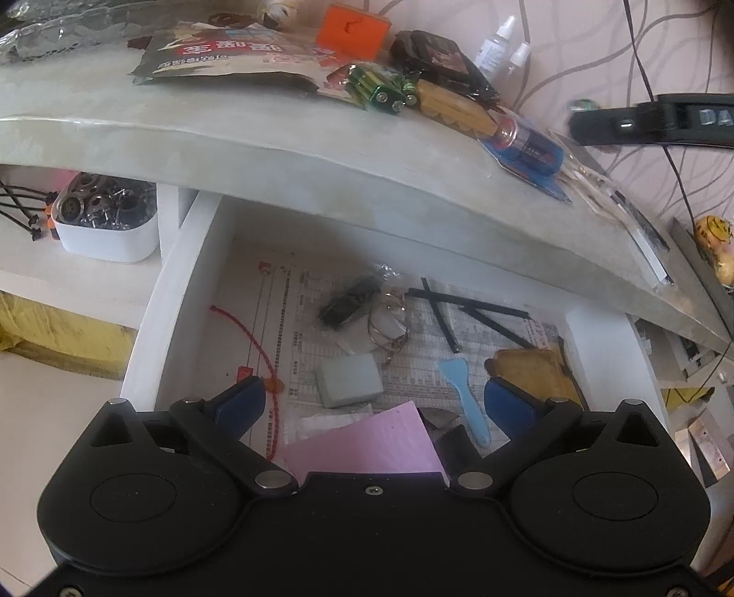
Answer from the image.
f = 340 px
> From this vantage point, how far off is the point at column 449, row 54? Roughly is fine.
0.32 m
> Find the distance between the point at column 381, row 333 and the camera. Roughly is fine.
0.27 m
> Which one is closer up, the point at column 247, row 122 or the point at column 101, row 286?
the point at column 247, row 122
> Which has the larger depth value, the point at column 638, row 390 or the point at column 168, row 70?
the point at column 638, row 390
> Quick one: depth of the point at column 619, row 69? Roughly is fine.
0.39 m
> What is the Euclidean distance between the point at column 101, row 286 and the point at column 619, row 69? Roughly is fine.
0.81 m
